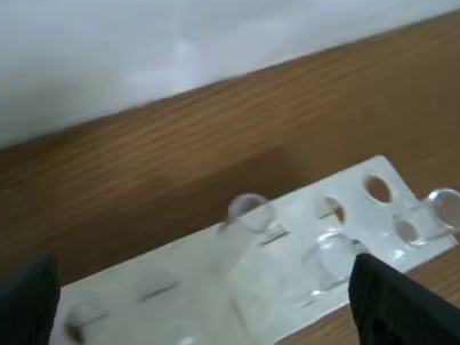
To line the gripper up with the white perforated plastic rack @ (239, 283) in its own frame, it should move 1.3 cm right and 4.9 cm down.
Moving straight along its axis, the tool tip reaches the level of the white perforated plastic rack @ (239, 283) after 4.3 cm.
